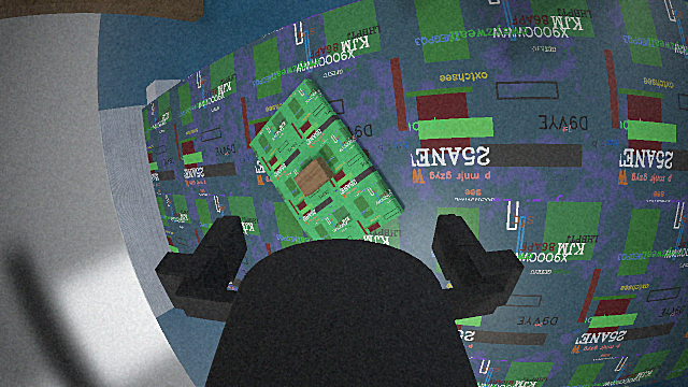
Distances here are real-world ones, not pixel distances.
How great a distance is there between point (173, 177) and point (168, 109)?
16.8 centimetres

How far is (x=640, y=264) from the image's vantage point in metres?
0.181

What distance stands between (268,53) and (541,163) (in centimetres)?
38.6

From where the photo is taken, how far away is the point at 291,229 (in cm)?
41.8

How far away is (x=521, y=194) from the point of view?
0.250 metres

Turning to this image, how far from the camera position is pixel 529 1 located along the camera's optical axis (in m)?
0.186

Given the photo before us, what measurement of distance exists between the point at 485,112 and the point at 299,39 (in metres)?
0.255

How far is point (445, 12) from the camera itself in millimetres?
235

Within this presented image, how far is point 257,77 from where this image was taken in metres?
0.374

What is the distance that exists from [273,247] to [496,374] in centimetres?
43.2

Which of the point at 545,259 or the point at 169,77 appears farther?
the point at 169,77

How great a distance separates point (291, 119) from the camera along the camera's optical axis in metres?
0.349

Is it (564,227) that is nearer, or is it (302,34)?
(564,227)

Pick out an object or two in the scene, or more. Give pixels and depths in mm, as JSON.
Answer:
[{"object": "book", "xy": [328, 139], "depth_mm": 331}, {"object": "block", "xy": [314, 176], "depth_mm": 335}]

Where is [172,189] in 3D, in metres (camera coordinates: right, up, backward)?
(-0.434, 0.010, -0.590)

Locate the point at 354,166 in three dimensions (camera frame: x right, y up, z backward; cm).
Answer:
(1.2, 3.3, -32.4)

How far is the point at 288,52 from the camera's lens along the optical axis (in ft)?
1.108

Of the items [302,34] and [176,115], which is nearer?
[302,34]
